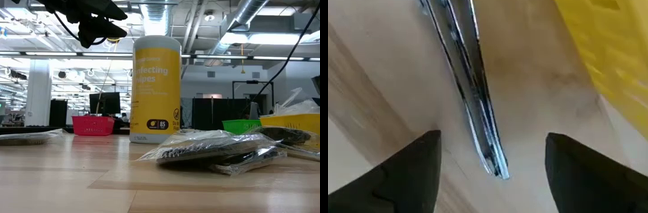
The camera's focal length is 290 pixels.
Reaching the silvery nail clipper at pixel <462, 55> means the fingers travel 1 cm left, 3 cm up and 0 cm back.
